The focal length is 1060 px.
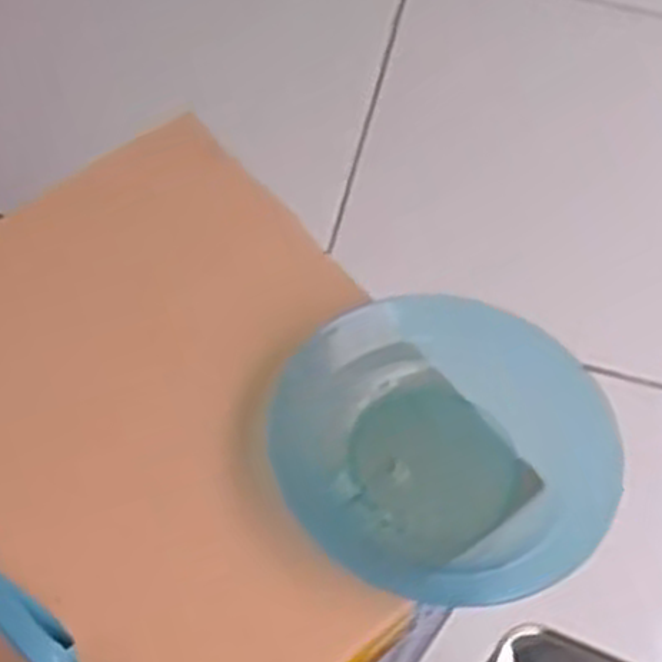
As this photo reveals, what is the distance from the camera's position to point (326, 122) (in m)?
0.989

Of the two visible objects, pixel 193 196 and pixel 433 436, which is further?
pixel 193 196

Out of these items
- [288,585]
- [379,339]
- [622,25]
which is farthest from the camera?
[622,25]

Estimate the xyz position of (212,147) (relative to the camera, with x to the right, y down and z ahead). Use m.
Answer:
(-0.054, -0.083, 0.485)

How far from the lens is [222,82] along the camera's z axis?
3.218ft

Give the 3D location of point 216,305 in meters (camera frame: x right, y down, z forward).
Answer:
(-0.051, -0.011, 0.471)

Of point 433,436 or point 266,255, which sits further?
point 266,255

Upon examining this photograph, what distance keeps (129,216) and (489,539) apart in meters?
0.212

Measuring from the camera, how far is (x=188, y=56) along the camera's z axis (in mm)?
967

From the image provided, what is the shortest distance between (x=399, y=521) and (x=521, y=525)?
0.046 m

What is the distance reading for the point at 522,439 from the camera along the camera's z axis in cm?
42.8

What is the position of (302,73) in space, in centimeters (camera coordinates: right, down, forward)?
(-2.7, -23.5, 98.7)

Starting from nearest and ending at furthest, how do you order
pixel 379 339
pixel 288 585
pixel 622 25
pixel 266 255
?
1. pixel 288 585
2. pixel 379 339
3. pixel 266 255
4. pixel 622 25

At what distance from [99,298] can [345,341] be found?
0.115 m

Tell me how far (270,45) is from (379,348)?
615 millimetres

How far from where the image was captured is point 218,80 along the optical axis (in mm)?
978

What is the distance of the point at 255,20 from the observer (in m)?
0.972

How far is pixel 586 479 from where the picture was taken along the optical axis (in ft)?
1.335

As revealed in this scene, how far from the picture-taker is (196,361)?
461 mm

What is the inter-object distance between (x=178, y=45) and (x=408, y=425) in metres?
0.639

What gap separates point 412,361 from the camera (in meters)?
0.430

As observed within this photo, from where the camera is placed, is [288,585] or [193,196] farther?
[193,196]

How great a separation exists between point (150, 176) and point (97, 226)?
3.4 centimetres
